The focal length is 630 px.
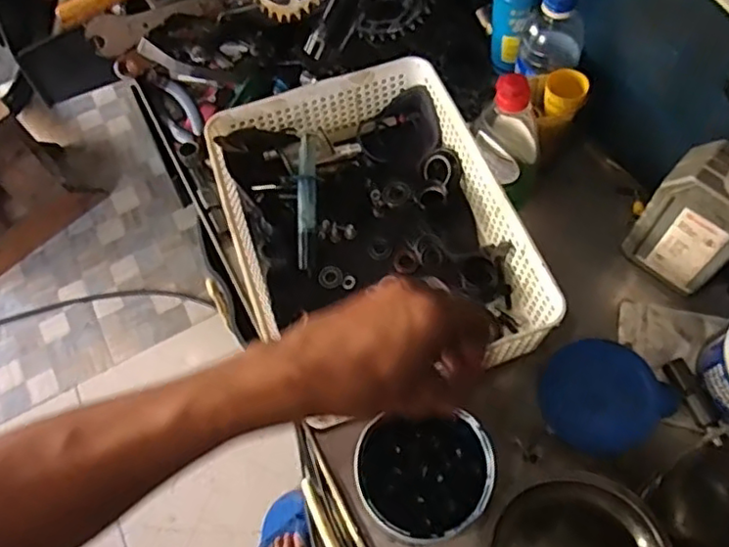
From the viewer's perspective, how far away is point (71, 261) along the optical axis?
1632mm

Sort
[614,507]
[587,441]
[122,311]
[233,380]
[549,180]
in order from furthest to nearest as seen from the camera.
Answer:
[122,311] > [549,180] > [587,441] > [614,507] > [233,380]

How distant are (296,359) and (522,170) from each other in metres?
0.36

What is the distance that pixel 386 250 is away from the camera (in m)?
0.64

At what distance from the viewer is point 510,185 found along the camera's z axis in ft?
2.05

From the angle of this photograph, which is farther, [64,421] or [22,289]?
[22,289]

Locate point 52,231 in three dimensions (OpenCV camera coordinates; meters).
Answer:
(-0.816, -0.111, 1.677)

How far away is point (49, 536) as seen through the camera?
1.151 ft

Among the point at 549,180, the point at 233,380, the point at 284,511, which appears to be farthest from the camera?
the point at 284,511

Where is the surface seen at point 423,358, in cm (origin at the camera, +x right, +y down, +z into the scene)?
(3.3, 4.8, 36.1)

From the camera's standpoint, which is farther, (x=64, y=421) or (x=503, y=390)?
(x=503, y=390)

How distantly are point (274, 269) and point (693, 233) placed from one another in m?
0.38

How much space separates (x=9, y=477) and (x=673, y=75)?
571mm

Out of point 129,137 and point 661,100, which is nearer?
point 661,100

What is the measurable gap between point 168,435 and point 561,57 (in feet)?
1.70

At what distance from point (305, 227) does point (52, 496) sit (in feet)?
1.16

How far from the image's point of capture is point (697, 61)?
51.6 centimetres

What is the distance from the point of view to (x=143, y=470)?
14.14 inches

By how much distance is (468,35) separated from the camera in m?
0.73

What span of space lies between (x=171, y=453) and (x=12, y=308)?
1.43 meters

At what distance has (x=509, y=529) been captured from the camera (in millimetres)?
526

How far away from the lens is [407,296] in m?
0.36

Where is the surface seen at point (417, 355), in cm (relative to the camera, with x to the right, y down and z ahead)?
(3.0, 4.6, 35.9)
